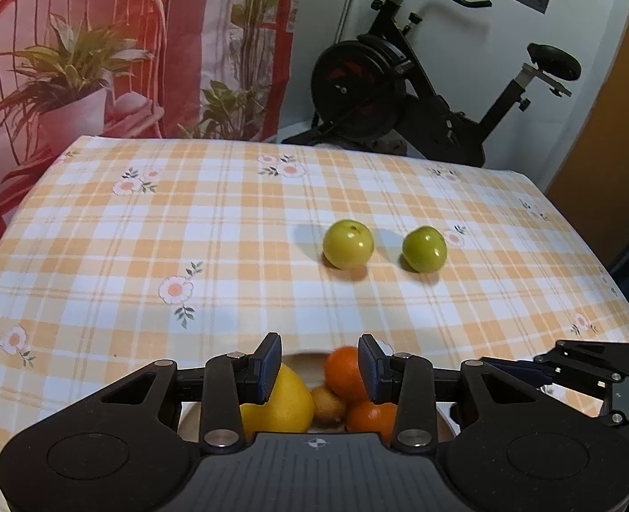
How far away does the checked orange-and-white floral tablecloth at (149, 252) sit from the point where this was shot? Tell me briefly.
I'd say 288mm.

Compute the norm of the vector from the shallow cream bowl at (301, 357) to the smooth round orange at (345, 372). Tell me briefly.
They're about 38mm apart.

What's the distance from my viewpoint to the shallow cream bowl at (301, 357)? Tell me briefly.
The shallow cream bowl at (301, 357) sits about 216mm away.

How far away from the viewer does the surface at (217, 131) sit? Tell me briefly.
Approximately 809mm.

How far is the checked orange-and-white floral tablecloth at (149, 252) located from the larger yellow citrus at (281, 401)? Tell me briefly.
204mm or so.

